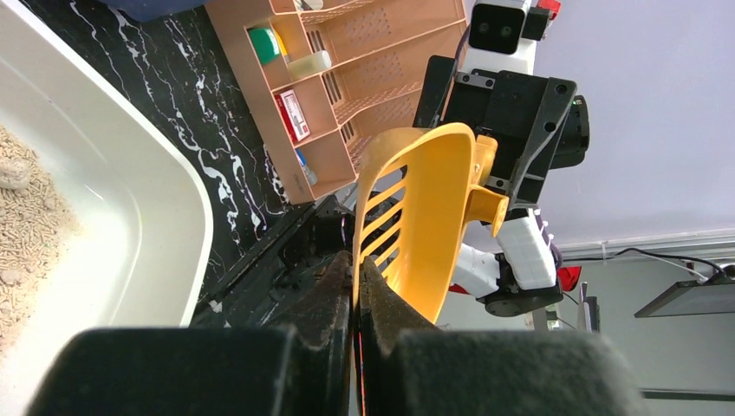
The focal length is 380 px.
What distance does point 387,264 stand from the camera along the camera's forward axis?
7.39 inches

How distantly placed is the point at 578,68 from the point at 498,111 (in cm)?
46.9

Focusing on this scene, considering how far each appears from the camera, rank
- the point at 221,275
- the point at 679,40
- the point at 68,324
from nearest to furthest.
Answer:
the point at 68,324 → the point at 221,275 → the point at 679,40

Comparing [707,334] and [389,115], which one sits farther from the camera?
[707,334]

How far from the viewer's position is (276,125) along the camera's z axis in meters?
0.51

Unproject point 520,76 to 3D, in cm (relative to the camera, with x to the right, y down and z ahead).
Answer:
(12.9, -10.9, 30.1)

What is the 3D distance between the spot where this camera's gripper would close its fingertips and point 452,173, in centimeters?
6.5

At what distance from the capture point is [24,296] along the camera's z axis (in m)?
0.25

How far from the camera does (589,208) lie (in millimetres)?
764

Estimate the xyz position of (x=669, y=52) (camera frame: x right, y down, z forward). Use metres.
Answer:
(0.505, -0.261, 0.605)

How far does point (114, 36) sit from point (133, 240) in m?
0.19

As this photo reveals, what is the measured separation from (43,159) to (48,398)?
0.33 m

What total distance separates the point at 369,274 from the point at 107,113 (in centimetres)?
24.9

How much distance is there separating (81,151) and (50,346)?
0.14 meters

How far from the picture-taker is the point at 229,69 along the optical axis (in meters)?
0.48

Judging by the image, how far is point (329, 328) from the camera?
0.235 ft

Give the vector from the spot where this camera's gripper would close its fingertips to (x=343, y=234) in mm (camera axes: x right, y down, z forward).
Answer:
(-23, 16, 404)

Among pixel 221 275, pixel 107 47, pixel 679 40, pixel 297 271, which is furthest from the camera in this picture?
pixel 679 40

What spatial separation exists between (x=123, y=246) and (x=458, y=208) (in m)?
0.29

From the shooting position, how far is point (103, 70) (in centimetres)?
33.0

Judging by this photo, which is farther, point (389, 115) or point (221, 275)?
point (389, 115)

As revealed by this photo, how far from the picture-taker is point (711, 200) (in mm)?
700

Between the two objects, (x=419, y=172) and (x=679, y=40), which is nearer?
(x=419, y=172)

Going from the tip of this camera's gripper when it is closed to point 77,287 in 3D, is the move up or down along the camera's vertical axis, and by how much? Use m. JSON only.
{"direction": "down", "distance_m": 0.040}

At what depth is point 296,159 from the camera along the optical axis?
20.72 inches

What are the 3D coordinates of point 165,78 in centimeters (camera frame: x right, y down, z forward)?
(-20.5, -14.0, 38.9)

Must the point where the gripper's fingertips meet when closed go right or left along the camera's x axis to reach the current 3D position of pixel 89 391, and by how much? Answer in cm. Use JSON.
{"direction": "left", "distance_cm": 2.0}
